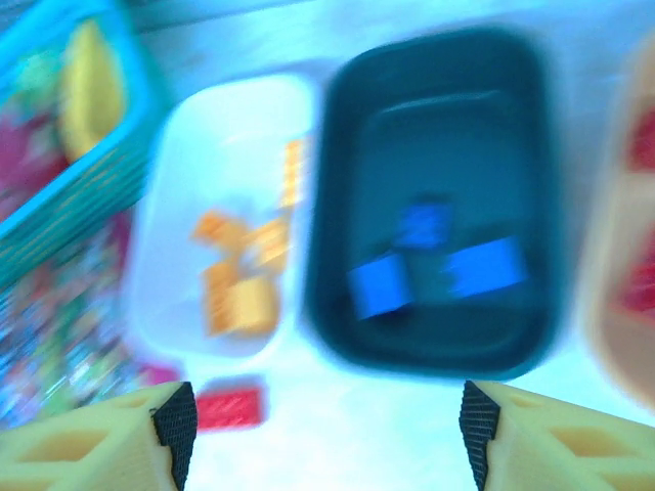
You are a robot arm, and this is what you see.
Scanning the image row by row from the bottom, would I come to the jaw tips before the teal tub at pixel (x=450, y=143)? Yes
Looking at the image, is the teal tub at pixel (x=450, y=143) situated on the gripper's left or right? Right
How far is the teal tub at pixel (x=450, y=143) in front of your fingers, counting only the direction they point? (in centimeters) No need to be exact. 27 centimeters
